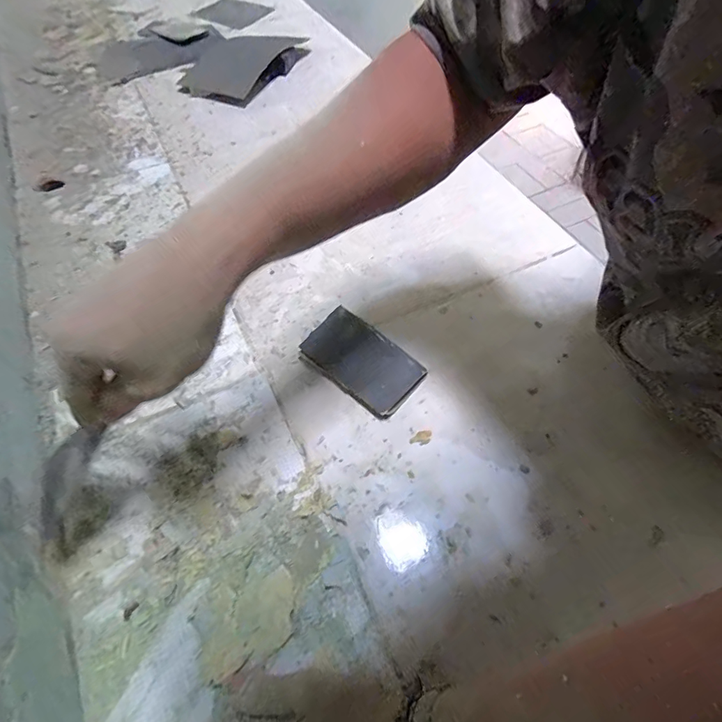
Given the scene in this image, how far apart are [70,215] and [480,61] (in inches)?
21.51

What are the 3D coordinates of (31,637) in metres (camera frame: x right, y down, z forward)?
(-0.205, 0.172, 0.276)

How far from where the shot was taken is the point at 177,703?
29.6cm

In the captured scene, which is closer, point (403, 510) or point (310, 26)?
point (403, 510)

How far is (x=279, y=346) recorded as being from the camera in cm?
45.6

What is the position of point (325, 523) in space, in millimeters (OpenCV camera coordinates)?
(-28, 131, 357)

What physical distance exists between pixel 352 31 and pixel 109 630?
2096 mm

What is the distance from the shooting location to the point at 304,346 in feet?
1.44

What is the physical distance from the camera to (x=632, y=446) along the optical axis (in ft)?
1.25

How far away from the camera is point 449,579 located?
335 millimetres

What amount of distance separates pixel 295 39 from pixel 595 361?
77.3cm

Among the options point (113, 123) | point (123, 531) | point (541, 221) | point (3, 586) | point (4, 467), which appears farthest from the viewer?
point (113, 123)

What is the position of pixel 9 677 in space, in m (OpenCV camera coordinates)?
(-0.196, 0.176, 0.246)

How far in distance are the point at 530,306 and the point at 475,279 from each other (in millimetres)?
67

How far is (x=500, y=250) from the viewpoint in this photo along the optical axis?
527 mm

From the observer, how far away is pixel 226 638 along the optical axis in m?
0.31

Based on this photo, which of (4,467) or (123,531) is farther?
(123,531)

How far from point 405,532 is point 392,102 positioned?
0.30 metres

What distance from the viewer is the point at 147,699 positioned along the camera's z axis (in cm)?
29.7

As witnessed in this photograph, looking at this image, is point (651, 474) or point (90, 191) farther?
point (90, 191)

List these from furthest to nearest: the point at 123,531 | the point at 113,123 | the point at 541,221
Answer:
the point at 113,123
the point at 541,221
the point at 123,531

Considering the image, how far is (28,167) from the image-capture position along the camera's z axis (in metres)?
0.63

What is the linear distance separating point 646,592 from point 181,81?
3.068ft
